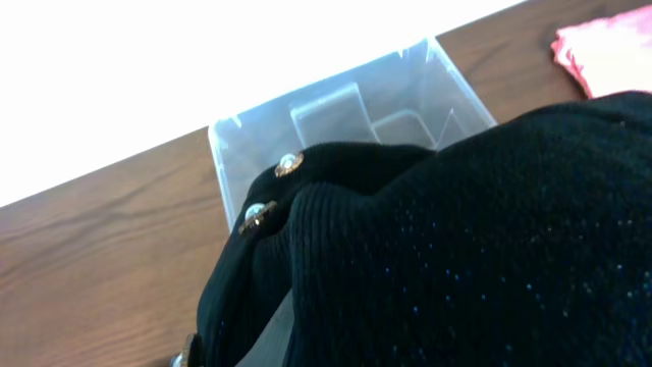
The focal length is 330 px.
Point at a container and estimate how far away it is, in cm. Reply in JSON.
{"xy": [401, 101], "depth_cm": 46.7}
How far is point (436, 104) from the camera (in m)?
0.408
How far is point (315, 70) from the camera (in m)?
0.523
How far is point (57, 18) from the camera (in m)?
0.356
